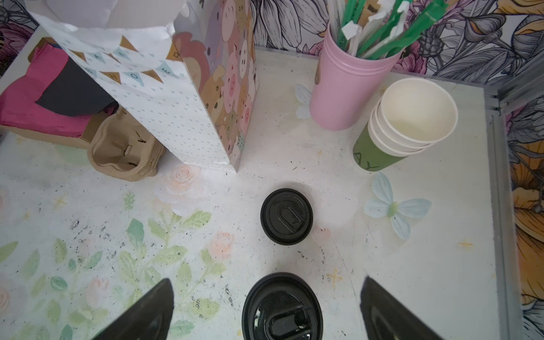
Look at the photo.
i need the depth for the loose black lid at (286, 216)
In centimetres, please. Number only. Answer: 31.1
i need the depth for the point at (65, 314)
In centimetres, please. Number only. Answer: 32.0
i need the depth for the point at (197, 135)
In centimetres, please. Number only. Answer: 25.1
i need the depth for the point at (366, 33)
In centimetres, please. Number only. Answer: 20.7
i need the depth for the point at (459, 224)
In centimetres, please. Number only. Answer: 33.0
